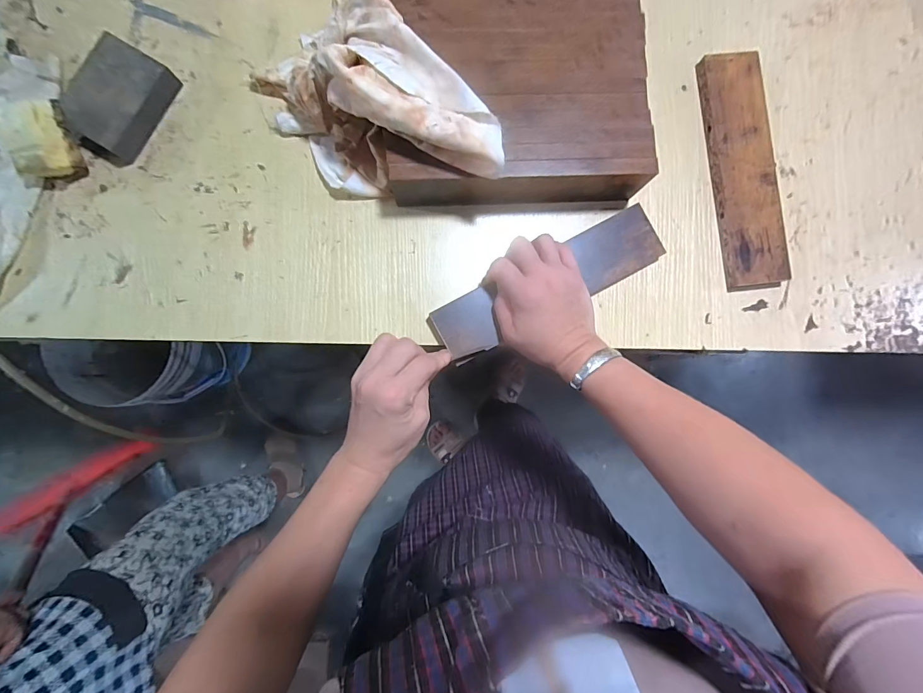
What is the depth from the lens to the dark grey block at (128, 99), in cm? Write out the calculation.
Edge pixels: (143, 52), (83, 147)
Actual size across the line of sight ≈ 10.8 cm
Apparent size = √((143 - 83)² + (147 - 52)²) = 112 px
Focal length ≈ 390 px
Distance from the camera = focal length × actual size / apparent size = 390 × 10.8 / 112 = 37.6 cm
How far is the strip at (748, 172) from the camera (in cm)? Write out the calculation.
Edge pixels: (725, 53), (760, 289)
Actual size across the line of sight ≈ 25.6 cm
Apparent size = √((760 - 725)² + (289 - 53)²) = 239 px
Distance from the camera = focal length × actual size / apparent size = 390 × 25.6 / 239 = 41.8 cm
